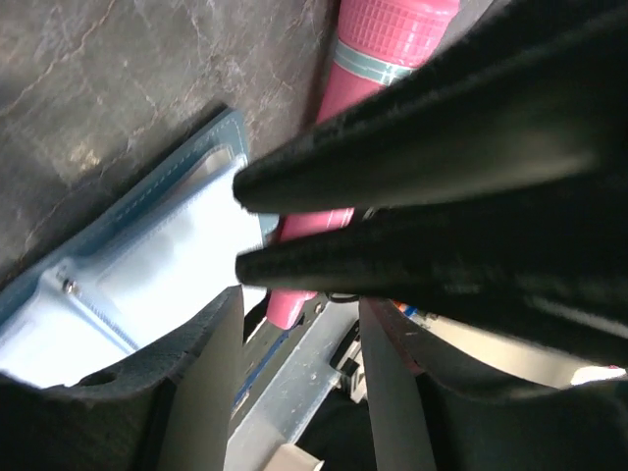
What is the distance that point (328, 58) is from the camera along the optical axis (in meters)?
0.192

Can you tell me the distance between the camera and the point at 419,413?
0.222ft

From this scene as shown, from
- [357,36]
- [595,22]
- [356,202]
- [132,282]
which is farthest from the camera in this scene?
[357,36]

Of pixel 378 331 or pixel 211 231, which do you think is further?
pixel 211 231

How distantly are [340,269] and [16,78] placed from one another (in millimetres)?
82

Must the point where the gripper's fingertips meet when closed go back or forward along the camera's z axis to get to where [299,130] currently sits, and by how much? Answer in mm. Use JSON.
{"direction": "forward", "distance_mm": 55}

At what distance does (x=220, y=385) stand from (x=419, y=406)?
1.99 inches

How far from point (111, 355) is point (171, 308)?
0.091ft

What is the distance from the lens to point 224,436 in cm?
10.4

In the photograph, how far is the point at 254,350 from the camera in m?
0.313

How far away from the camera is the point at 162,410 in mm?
60

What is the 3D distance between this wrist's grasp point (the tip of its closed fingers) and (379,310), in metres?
0.042

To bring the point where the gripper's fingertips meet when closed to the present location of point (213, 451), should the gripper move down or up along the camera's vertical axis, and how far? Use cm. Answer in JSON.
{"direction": "down", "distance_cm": 2.9}

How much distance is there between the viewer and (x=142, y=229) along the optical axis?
0.460ft

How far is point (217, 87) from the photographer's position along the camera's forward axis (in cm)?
14.2

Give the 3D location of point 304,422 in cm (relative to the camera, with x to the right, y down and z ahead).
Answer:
(-1.6, 31.4, 70.9)

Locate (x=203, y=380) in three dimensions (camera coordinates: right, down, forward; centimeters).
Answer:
(-2.2, 2.9, 8.3)

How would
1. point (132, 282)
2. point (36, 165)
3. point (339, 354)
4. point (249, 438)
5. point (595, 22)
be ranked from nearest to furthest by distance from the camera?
point (595, 22)
point (36, 165)
point (132, 282)
point (249, 438)
point (339, 354)

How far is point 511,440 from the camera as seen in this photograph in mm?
45

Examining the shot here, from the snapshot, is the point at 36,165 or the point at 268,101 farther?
the point at 268,101

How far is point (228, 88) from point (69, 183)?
0.202 ft

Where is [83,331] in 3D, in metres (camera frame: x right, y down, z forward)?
(-0.074, 0.031, 0.135)

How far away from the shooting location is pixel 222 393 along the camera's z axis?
101 mm

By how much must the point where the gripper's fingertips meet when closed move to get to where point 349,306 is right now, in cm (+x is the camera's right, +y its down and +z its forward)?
(4.9, 6.9, 37.7)

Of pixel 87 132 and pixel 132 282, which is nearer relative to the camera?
pixel 87 132

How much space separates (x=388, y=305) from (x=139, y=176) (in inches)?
3.38

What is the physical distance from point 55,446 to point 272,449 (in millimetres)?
614
